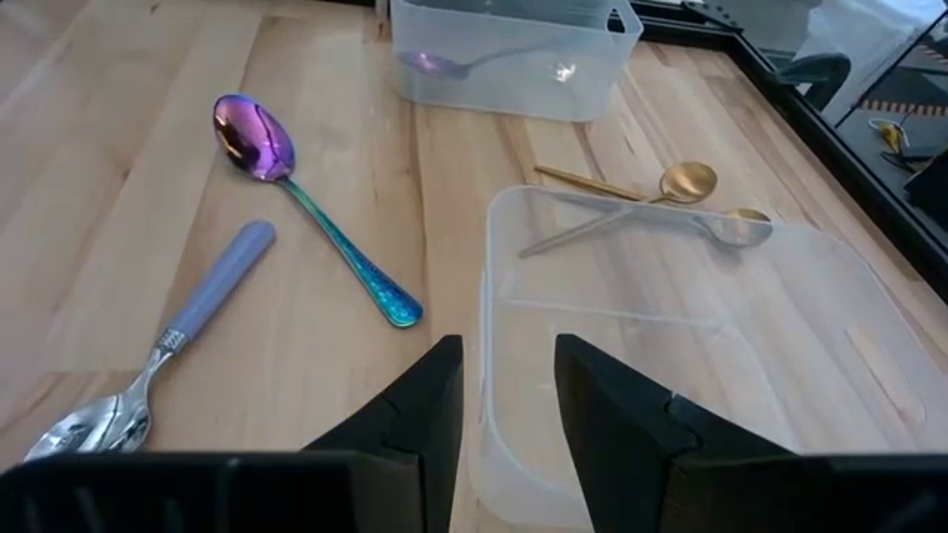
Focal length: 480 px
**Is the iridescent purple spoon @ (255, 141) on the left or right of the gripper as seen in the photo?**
Left.

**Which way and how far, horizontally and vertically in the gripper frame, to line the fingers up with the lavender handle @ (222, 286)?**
Left 14.1 centimeters and down 4.1 centimeters.

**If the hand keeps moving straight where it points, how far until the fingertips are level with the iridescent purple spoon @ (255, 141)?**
21.7 centimeters.

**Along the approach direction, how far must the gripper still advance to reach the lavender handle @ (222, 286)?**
13.7 centimeters.

